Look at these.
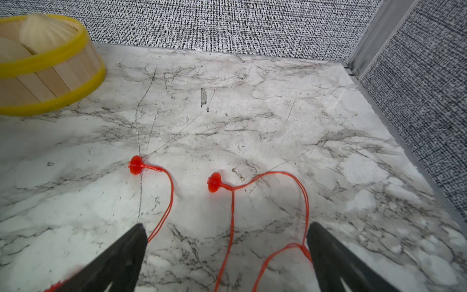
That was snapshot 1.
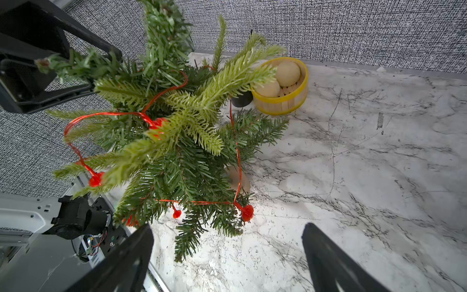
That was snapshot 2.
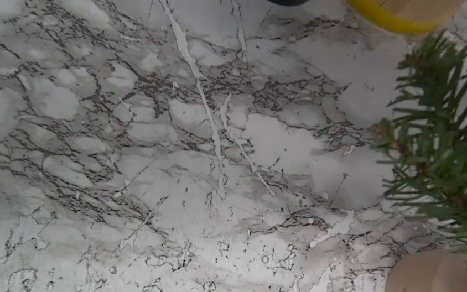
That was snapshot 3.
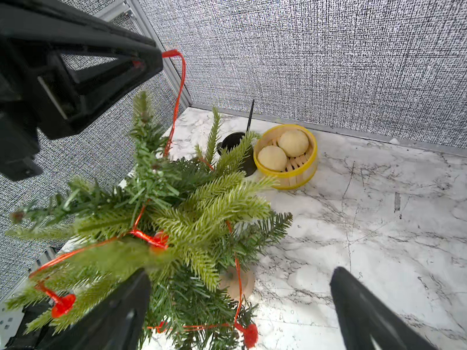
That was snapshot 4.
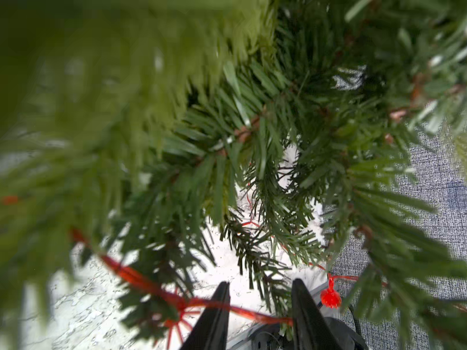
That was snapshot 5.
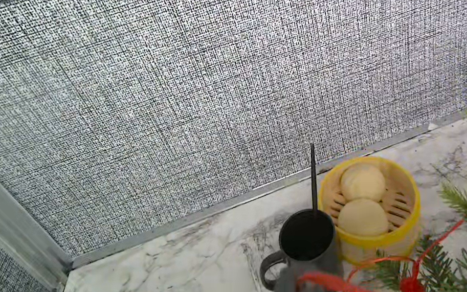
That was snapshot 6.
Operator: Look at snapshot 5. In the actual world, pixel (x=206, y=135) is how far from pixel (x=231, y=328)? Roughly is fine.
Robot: approx. 36 centimeters
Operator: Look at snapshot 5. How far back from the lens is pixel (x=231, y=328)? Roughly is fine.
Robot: approx. 32 centimeters
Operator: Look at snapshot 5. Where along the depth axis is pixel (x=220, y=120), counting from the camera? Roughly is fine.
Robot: approx. 7 centimeters
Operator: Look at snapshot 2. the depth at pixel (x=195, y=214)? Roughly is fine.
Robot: approx. 21 centimeters
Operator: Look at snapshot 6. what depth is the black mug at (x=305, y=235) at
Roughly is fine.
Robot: approx. 50 centimeters
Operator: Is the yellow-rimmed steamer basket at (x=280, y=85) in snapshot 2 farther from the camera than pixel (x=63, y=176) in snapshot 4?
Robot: no
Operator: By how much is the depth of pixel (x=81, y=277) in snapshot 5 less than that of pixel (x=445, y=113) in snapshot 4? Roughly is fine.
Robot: 16 centimeters
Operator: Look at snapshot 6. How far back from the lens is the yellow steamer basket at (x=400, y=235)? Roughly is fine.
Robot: approx. 45 centimeters
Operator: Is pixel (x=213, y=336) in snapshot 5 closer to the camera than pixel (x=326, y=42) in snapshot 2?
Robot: yes
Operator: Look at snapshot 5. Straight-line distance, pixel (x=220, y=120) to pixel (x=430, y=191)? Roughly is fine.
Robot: approx. 66 centimeters
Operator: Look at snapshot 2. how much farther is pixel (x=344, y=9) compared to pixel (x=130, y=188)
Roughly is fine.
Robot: approx. 20 centimeters
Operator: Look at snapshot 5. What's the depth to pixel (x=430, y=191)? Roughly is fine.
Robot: approx. 46 centimeters
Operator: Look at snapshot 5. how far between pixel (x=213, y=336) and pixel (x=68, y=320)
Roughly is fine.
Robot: approx. 23 centimeters
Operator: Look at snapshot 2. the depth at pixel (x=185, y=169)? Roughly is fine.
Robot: approx. 19 centimeters
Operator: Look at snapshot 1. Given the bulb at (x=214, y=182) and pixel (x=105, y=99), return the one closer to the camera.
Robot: the bulb at (x=214, y=182)
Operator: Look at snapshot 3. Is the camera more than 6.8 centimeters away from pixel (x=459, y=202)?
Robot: yes
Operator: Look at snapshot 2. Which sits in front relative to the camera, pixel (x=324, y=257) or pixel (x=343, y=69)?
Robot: pixel (x=324, y=257)
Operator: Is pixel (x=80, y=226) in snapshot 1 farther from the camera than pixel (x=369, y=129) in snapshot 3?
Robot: no
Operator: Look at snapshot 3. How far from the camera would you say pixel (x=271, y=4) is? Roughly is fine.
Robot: approx. 32 centimeters
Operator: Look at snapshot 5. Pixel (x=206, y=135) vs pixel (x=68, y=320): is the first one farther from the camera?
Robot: no
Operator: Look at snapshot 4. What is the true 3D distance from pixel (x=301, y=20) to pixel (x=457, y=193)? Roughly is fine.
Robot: approx. 46 centimeters
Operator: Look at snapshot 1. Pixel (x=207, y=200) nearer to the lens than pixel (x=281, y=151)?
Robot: yes
